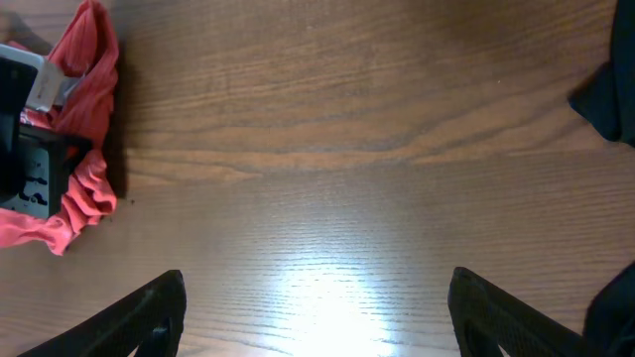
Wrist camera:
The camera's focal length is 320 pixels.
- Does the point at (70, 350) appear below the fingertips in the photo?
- Yes.
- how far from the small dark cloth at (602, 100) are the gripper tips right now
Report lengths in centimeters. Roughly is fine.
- The small dark cloth at (602, 100) is 27 cm away.
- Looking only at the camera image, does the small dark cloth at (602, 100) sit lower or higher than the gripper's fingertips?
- The small dark cloth at (602, 100) is higher in the camera image.
